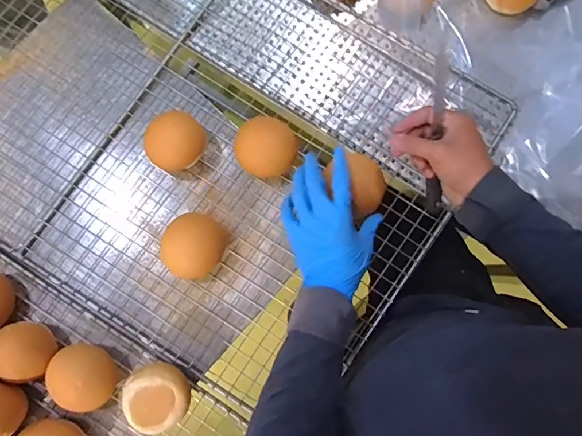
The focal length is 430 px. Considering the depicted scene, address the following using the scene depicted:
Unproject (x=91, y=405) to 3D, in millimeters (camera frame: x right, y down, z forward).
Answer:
(-239, 224, 514)

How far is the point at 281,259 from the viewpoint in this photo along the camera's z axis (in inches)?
22.71

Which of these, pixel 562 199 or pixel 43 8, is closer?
pixel 562 199

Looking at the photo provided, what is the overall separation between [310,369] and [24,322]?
37.0cm

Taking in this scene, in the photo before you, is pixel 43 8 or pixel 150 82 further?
pixel 43 8

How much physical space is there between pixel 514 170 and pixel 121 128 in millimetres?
543

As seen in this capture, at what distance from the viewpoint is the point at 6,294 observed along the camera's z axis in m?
0.543

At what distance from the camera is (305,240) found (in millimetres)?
500

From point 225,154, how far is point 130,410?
339 millimetres

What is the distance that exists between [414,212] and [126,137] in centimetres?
40.1

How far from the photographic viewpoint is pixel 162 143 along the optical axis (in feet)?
1.856

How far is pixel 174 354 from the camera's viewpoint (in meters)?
0.557

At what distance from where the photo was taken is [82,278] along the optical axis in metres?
0.567

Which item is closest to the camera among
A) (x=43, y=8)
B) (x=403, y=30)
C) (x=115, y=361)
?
(x=115, y=361)

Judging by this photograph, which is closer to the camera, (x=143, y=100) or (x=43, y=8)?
(x=143, y=100)

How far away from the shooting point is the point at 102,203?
581 millimetres

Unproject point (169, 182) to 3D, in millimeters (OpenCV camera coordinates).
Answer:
(-165, -48, 585)

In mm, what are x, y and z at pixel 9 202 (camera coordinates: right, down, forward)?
(-375, -20, 572)

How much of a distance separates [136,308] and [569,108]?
64.9 cm

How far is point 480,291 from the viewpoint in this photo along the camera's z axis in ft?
2.038

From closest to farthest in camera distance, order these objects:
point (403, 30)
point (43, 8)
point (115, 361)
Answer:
point (115, 361) → point (403, 30) → point (43, 8)

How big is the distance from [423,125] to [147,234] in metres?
0.379

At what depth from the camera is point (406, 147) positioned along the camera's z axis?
1.567 feet
